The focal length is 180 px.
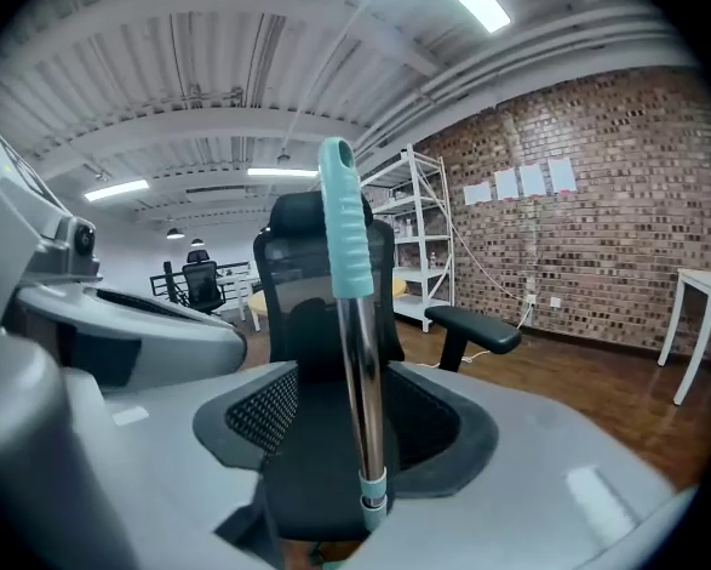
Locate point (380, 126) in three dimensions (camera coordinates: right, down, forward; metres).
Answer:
(0.392, -2.187, 2.028)

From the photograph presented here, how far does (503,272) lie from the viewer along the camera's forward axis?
5.537 ft

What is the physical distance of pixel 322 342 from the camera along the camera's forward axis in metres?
0.60

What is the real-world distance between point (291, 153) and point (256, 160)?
0.75 metres

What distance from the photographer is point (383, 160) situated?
8.814 ft

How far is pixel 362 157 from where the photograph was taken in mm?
3002

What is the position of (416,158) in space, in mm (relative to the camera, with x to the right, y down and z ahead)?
(671, -1343, 1666)

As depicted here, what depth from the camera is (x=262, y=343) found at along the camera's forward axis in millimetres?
2034

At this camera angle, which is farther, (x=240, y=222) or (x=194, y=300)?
(x=240, y=222)

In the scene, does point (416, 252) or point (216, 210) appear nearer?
point (416, 252)

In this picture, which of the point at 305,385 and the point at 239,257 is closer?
the point at 305,385

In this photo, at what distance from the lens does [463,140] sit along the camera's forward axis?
159.2 cm

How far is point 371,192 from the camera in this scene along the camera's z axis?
10.105 feet

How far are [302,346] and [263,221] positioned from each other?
578.3 centimetres

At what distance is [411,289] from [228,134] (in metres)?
3.39

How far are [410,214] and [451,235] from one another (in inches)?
28.97

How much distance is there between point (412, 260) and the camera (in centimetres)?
273.5
